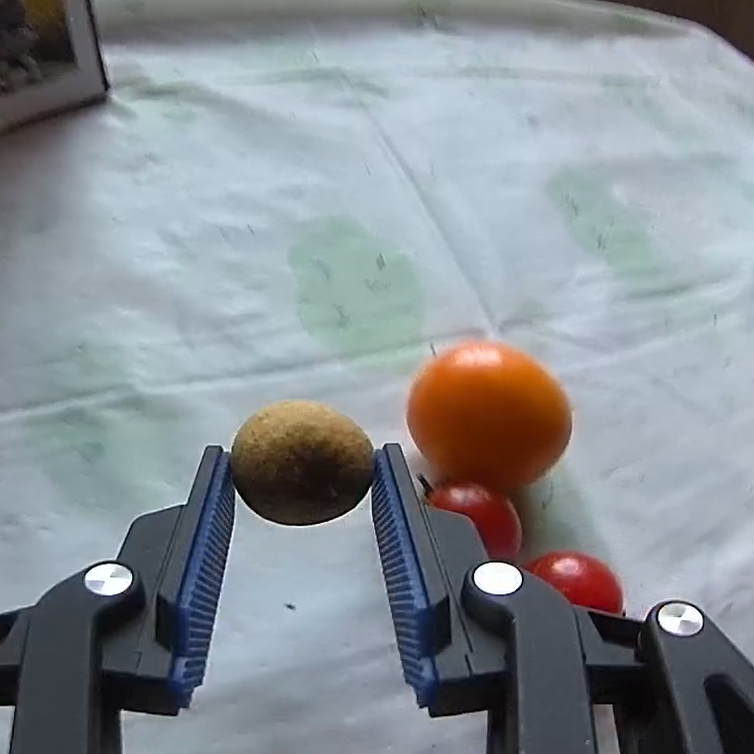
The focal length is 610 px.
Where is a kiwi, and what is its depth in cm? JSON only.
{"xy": [300, 460], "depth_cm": 11.0}
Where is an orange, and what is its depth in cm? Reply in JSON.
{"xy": [487, 416], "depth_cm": 14.0}
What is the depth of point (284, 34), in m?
0.354
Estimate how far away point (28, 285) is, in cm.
20.4
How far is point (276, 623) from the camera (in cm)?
13.3
